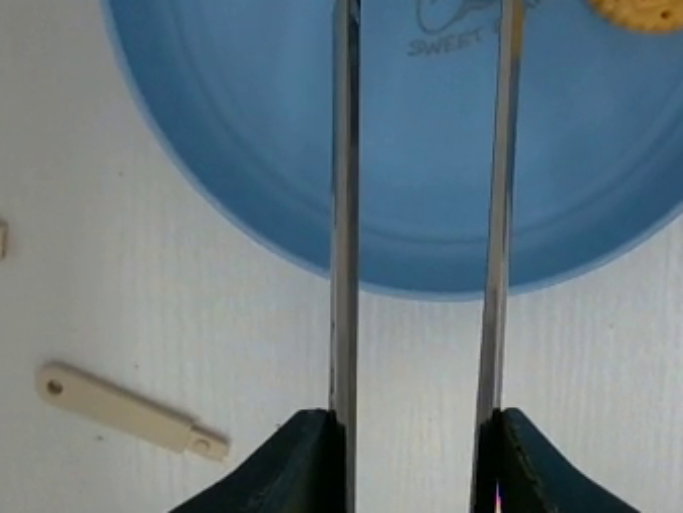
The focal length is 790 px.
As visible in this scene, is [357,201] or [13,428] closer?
[357,201]

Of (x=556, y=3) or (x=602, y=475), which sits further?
(x=602, y=475)

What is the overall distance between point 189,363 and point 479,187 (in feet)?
0.396

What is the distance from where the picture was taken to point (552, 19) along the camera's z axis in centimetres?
24.2

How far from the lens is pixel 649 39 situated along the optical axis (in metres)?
0.238

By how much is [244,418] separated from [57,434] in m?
0.072

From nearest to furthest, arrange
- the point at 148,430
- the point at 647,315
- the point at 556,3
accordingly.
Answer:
the point at 556,3 → the point at 647,315 → the point at 148,430

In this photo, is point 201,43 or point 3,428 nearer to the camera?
point 201,43

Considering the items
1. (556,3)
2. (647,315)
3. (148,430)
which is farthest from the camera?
(148,430)

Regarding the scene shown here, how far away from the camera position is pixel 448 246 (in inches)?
10.01

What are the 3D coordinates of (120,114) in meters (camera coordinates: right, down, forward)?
(-0.072, -0.046, 0.272)

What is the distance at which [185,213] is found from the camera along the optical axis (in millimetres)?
276

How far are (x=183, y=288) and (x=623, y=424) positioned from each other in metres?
0.162

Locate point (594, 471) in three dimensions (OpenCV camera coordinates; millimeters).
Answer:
(92, 78, 275)

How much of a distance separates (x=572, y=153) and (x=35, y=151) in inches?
7.00

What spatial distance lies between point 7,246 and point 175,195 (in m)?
0.064

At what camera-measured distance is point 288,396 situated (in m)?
0.285

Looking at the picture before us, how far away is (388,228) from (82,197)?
0.348 ft

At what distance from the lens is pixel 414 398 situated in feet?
0.915

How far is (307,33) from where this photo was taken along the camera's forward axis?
0.830 ft

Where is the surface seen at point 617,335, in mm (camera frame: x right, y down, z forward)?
(95, 27, 265)

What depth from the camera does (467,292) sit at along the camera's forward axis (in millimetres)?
244

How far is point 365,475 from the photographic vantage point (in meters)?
0.287
